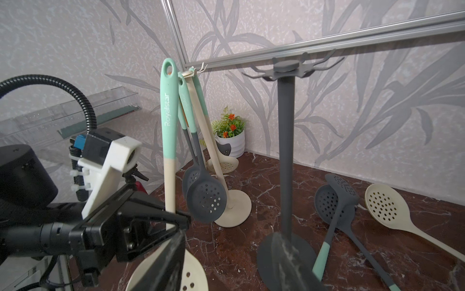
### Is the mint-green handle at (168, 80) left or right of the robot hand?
left

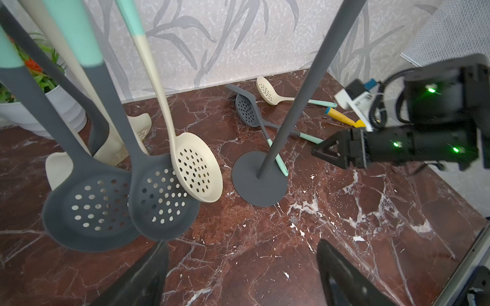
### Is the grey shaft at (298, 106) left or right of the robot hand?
right

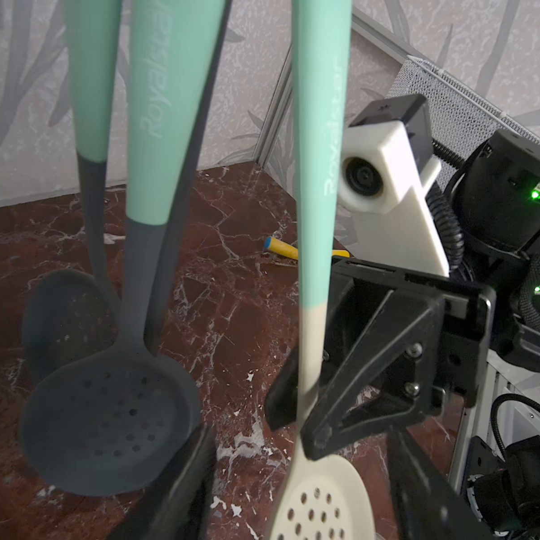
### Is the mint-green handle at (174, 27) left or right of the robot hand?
left

